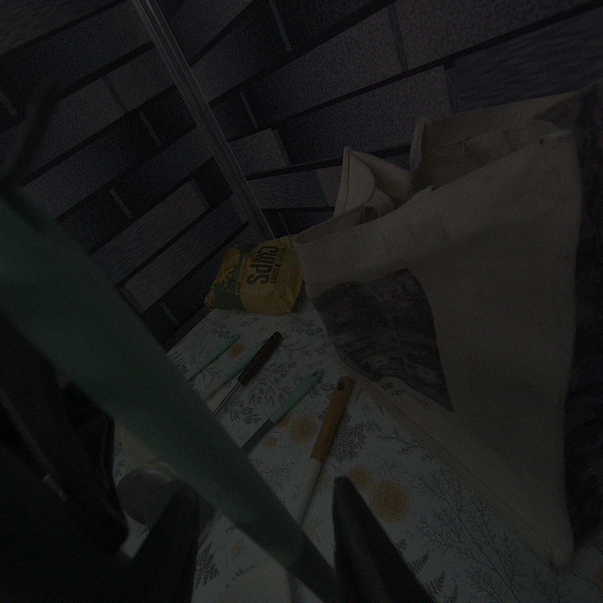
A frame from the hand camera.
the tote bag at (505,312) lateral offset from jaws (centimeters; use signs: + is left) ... -16.7
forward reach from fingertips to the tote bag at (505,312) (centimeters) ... 14.5
